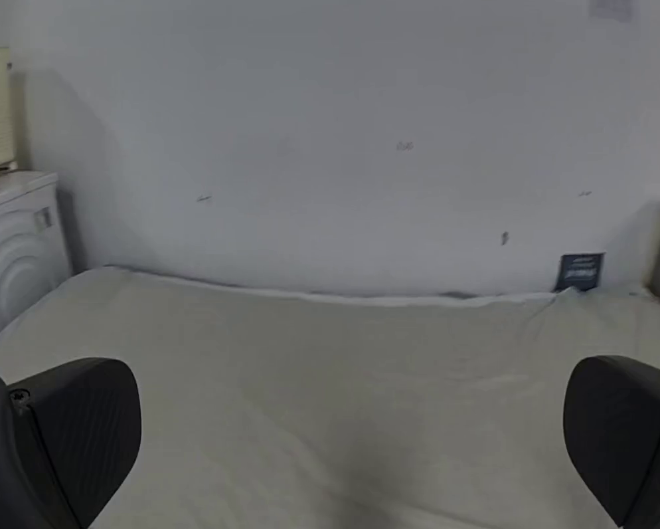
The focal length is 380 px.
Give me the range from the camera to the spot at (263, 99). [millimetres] 1004 mm
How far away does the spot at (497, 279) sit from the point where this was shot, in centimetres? 116 cm
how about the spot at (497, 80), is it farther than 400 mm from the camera Yes
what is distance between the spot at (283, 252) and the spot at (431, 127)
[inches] 24 in
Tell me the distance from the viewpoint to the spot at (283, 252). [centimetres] 122 cm
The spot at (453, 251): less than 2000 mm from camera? Yes
